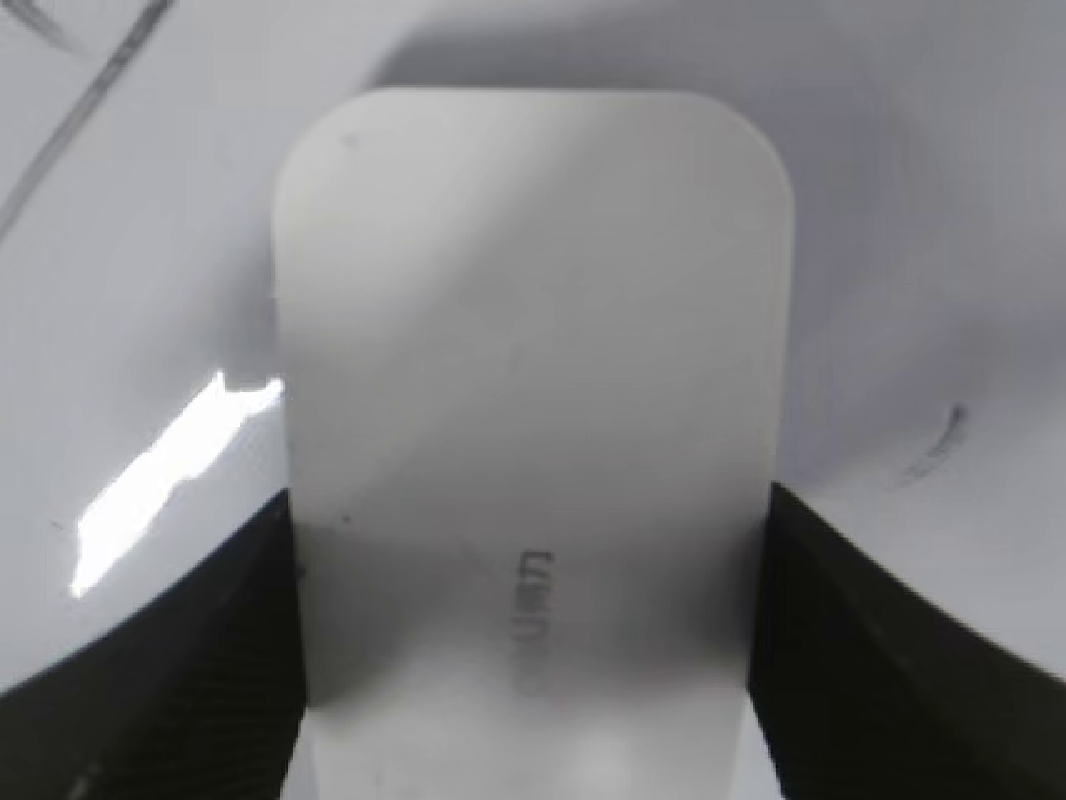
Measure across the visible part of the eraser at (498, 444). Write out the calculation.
Real size: about 6.2 cm
Endpoints: (288, 444), (775, 444)
Size in the image = 775 - 288 = 487 px
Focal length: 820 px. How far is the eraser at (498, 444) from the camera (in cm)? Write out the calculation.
Distance from the camera = focal length * real size / size in the image = 820 * 6.2 / 487 = 10.4 cm
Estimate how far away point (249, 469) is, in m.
0.148
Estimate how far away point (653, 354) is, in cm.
10.1
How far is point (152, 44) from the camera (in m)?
0.127
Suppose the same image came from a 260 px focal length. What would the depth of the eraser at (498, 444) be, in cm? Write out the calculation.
Distance from the camera = focal length * real size / size in the image = 260 * 6.2 / 487 = 3.3 cm
